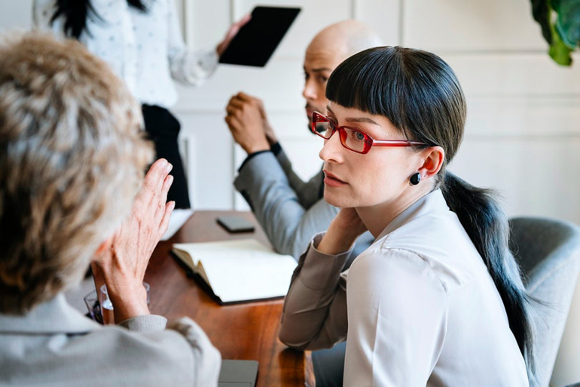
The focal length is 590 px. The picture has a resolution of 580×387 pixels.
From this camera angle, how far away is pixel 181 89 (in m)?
3.48

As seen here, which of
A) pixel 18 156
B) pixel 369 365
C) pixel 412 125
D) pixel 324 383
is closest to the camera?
pixel 18 156

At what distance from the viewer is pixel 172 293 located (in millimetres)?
1310

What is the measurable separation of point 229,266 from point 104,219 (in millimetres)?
836

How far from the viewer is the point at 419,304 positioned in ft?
2.81

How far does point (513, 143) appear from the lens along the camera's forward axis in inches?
137

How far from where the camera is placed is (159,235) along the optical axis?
0.97 metres

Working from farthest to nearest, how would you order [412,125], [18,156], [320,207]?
[320,207] → [412,125] → [18,156]

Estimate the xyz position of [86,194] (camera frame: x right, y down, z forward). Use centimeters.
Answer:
(-20, 0, 58)

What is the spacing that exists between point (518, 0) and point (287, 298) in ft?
9.42

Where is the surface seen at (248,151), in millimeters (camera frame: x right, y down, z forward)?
(-122, -124, 1748)

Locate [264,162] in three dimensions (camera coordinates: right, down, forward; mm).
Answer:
(-74, -90, 1713)

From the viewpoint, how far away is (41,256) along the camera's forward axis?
58 cm

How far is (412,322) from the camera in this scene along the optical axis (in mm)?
840

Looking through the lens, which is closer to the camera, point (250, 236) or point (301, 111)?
point (250, 236)

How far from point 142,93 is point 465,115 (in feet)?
5.33

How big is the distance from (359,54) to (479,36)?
104 inches

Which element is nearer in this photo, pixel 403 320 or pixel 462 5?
pixel 403 320

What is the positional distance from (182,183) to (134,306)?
155 cm

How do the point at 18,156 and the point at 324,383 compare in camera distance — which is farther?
the point at 324,383

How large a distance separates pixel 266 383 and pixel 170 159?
158 cm

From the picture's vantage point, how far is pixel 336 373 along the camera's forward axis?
135 cm

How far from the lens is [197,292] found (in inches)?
52.2
